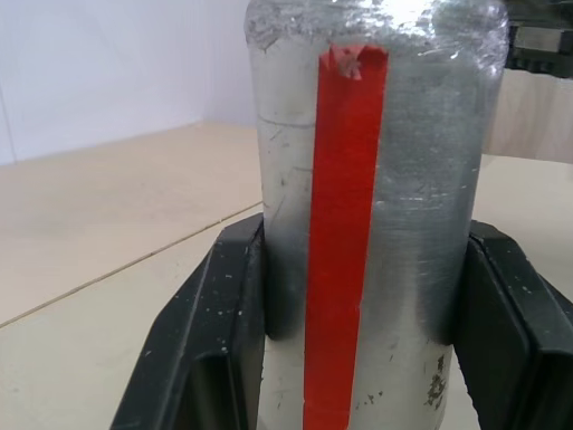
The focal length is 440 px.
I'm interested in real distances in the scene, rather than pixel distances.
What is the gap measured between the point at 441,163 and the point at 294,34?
0.029 metres

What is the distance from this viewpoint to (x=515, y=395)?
6.2 centimetres

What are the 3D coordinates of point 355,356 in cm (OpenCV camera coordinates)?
(1.2, 2.5, 7.8)

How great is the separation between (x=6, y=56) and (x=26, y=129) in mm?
98

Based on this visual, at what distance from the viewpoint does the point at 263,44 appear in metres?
0.068

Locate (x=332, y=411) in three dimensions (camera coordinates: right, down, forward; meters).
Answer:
(0.009, 0.037, 0.083)

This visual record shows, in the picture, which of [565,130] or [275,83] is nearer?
[275,83]

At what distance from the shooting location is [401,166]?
0.064 meters

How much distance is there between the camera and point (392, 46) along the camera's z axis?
59 millimetres

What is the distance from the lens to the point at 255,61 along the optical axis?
0.235 ft

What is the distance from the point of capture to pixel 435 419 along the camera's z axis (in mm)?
95

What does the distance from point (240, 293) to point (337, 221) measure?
0.062ft

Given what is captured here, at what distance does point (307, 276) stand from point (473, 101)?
0.125 feet

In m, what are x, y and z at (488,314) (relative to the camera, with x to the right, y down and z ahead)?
(0.033, 0.016, 0.070)

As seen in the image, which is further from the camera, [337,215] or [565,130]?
[565,130]

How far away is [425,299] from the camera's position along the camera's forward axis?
2.97 inches

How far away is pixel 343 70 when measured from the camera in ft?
0.199

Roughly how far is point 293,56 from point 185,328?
0.140 feet

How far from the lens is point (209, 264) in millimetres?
76

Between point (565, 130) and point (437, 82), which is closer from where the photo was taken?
point (437, 82)

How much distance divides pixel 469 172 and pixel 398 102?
1.9 cm
